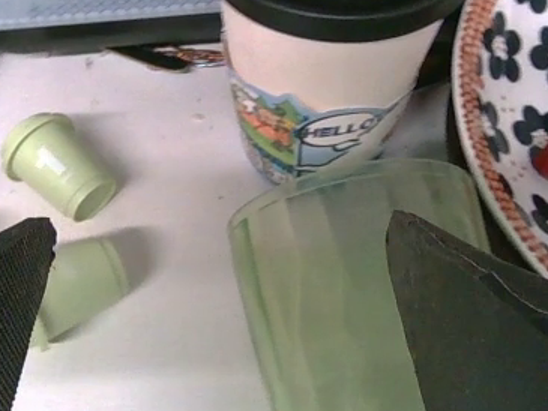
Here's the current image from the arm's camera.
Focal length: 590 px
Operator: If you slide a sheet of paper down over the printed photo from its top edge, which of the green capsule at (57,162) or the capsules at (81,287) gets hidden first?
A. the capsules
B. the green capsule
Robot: B.
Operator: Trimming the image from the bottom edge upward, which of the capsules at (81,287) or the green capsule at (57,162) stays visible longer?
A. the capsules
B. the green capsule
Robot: B.
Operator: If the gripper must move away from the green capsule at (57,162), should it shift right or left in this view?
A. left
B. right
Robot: B.
